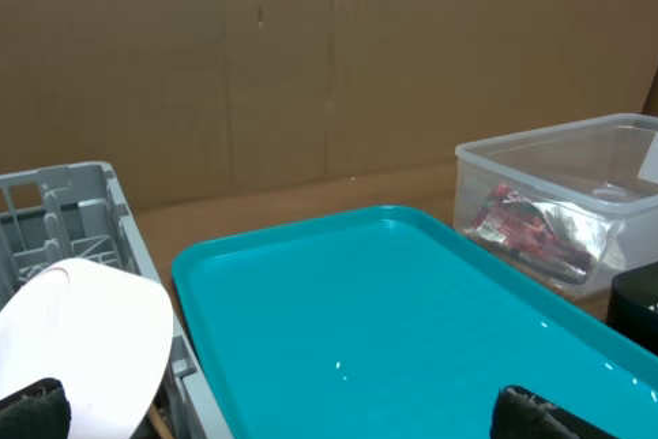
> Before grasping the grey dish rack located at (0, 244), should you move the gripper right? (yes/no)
no
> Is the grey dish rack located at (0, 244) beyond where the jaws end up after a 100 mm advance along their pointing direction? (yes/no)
yes
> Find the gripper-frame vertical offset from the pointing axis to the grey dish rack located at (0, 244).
108 mm down
